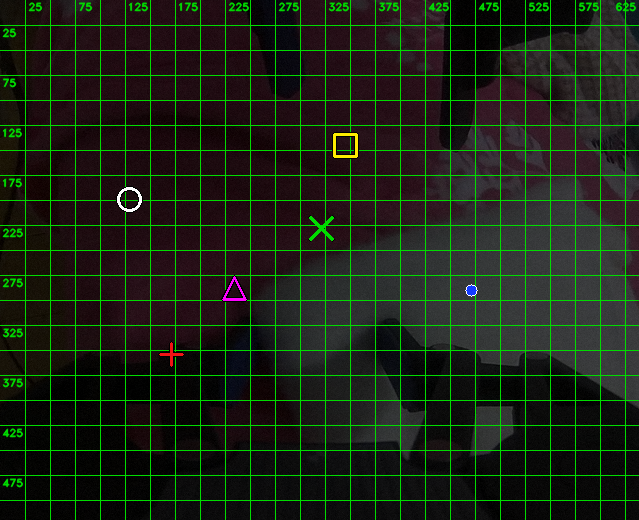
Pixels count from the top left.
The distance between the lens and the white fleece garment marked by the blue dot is 14.1 cm.
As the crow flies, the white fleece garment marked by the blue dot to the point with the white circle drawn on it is 13.1 cm.
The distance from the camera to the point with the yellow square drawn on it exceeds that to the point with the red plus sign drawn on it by 7.2 cm.
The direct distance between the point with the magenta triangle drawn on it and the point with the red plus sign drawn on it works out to 5.9 cm.
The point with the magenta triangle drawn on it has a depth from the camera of 14.8 cm.
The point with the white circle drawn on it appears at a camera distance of 14.9 cm.
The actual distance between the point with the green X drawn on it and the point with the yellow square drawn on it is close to 3.5 cm.
